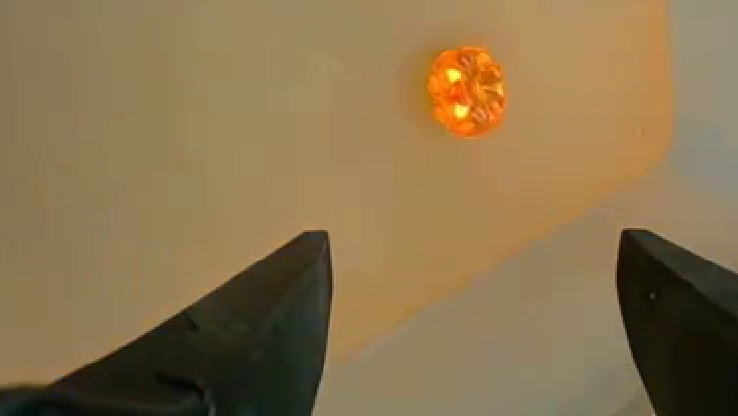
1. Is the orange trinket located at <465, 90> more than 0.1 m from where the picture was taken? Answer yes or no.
Yes
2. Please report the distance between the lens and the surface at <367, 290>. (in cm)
18.7 cm
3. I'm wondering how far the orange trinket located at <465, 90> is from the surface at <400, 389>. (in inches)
3.3 in
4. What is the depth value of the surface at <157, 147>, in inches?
5.8 in
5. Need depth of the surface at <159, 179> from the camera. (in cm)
15.1 cm
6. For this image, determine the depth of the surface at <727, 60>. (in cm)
18.8 cm
